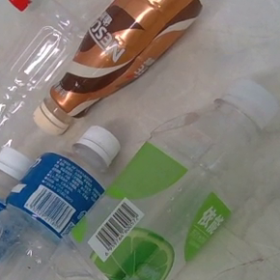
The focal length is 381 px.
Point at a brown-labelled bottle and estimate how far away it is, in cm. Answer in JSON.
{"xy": [120, 51], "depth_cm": 29.0}
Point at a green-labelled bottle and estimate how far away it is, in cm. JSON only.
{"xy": [158, 226], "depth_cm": 19.9}
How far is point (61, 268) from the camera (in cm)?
22.0
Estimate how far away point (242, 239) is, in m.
0.23
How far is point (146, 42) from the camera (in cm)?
28.9
